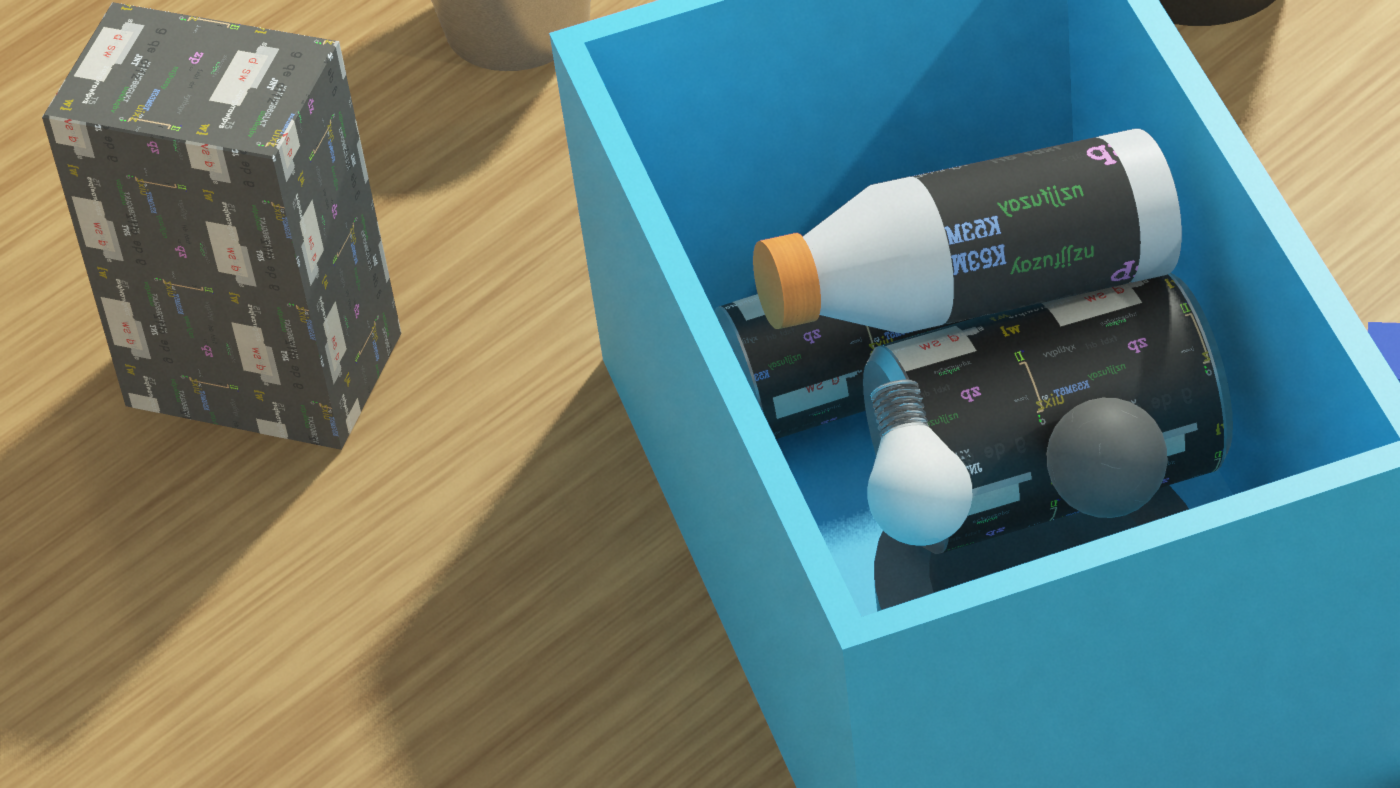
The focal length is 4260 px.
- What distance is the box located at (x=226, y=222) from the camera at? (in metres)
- The box located at (x=226, y=222) sits about 1.52m away.
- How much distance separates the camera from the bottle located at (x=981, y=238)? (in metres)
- That's 1.41m.
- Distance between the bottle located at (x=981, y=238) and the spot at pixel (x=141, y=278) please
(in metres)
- 0.34m
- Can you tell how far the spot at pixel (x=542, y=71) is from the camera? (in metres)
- That's 1.73m.
